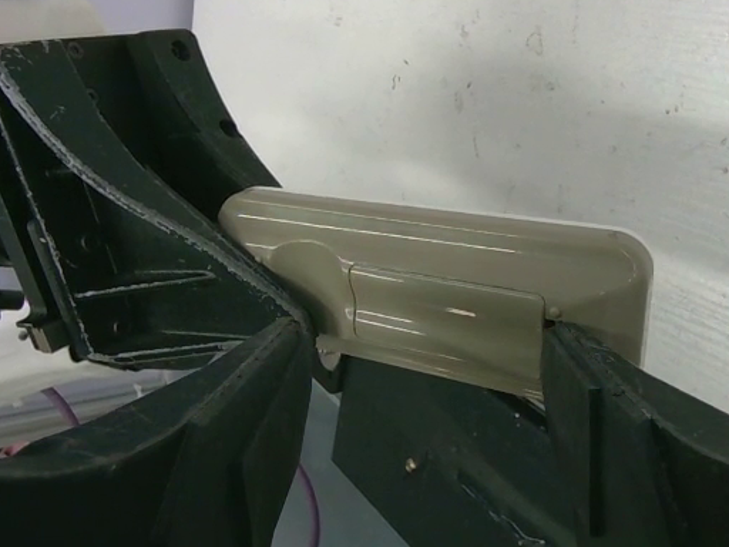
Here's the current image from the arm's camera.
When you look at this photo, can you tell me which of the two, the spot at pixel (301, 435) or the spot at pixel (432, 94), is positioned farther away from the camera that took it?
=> spot at pixel (432, 94)
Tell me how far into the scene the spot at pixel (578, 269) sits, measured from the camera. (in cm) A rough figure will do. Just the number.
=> 14
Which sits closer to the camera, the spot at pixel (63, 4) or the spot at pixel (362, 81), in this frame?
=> spot at pixel (63, 4)
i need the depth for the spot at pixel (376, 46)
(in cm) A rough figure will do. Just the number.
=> 40
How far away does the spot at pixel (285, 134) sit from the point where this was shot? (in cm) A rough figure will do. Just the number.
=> 51
